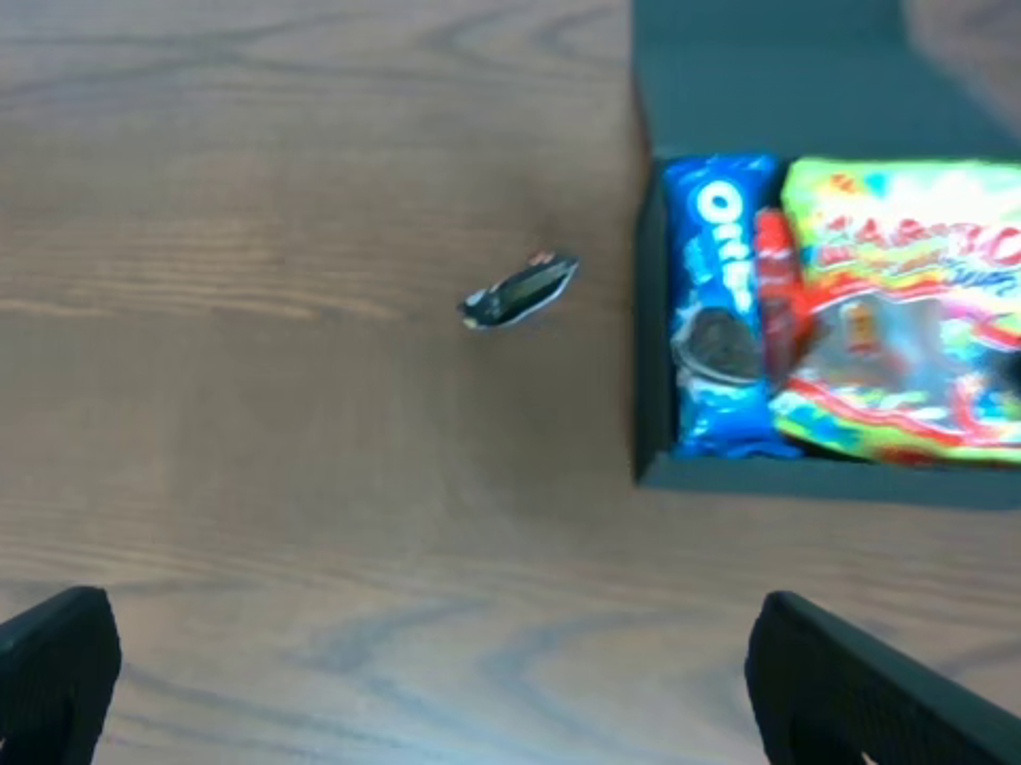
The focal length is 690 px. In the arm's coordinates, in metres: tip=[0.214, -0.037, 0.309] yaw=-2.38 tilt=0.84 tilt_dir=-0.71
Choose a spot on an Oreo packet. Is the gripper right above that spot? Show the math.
Oreo packet: pixel (726, 183)
Spot straight below the gripper: (483, 652)
Error right in the picture ~ 0.141 m
Error up in the picture ~ 0.236 m
Picture right, in the arm's axes = (cos(yaw), sin(yaw)) = (cos(-2.38), sin(-2.38)) = (-0.724, -0.690)
Picture up, in the arm's axes = (-sin(yaw), cos(yaw)) = (0.690, -0.724)
Move = error right * picture right + error up * picture up = 0.141 * (-0.724, -0.690) + 0.236 * (0.690, -0.724) = (0.061, -0.268) m
Target = tip + move = (0.214, -0.037) + (0.061, -0.268) = (0.275, -0.305) m
Distance to move = sqrt(0.061**2 + (-0.268)**2) = 0.275 m
Lined up (within 0.02 m)? 0.275 >= 0.02, so no
